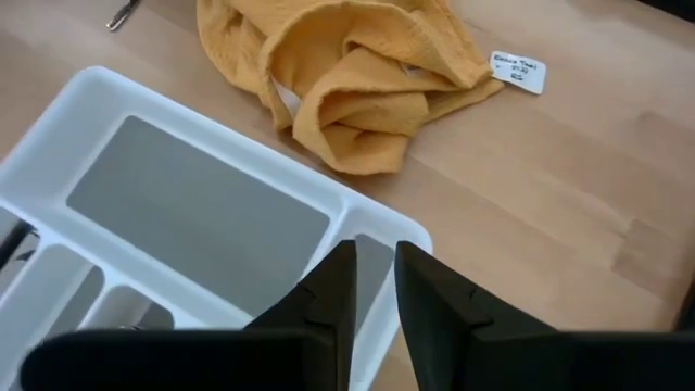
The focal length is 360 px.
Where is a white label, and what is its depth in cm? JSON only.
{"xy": [519, 71], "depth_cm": 30.9}
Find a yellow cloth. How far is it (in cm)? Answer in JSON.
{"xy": [331, 48], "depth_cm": 26.7}
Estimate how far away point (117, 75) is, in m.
0.280
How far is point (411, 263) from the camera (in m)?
0.091
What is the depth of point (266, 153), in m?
0.254
